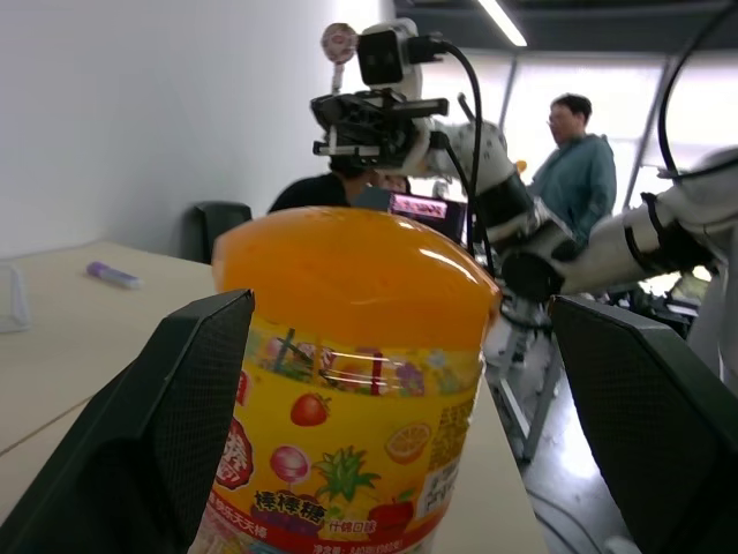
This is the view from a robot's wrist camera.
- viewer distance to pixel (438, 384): 0.172 m
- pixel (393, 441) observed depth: 0.170 m
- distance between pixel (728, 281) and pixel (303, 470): 0.342 m
